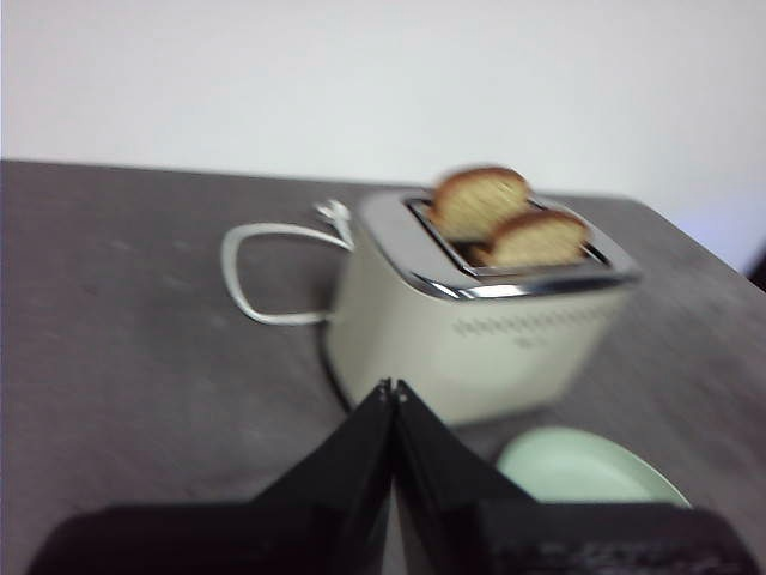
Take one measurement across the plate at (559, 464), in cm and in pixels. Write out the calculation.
Physical span ~ 14.9 cm
Edge pixels: (498, 463), (652, 467)
Apparent span = sqrt((652 - 498)**2 + (467 - 463)**2) = 154 px
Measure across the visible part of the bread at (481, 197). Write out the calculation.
Physical span ~ 8.8 cm
Edge pixels: (438, 229), (516, 172)
Apparent span = sqrt((516 - 438)**2 + (229 - 172)**2) = 97 px
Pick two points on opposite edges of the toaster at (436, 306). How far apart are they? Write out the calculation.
Physical span ~ 24.8 cm
Edge pixels: (337, 290), (602, 335)
Apparent span = sqrt((602 - 337)**2 + (335 - 290)**2) = 269 px
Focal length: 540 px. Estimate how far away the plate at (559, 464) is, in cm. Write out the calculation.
Depth = focal length * physical span / apparent span = 540 * 14.9 / 154 = 52.2 cm
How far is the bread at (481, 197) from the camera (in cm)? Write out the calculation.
Depth = focal length * physical span / apparent span = 540 * 8.8 / 97 = 49.0 cm
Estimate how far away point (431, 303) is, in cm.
39.1
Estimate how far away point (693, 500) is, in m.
0.528
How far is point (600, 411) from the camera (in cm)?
59.5
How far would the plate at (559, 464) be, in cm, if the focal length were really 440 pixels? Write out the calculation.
Depth = focal length * physical span / apparent span = 440 * 14.9 / 154 = 42.6 cm
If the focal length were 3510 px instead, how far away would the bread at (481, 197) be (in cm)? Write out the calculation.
Depth = focal length * physical span / apparent span = 3510 * 8.8 / 97 = 318.4 cm
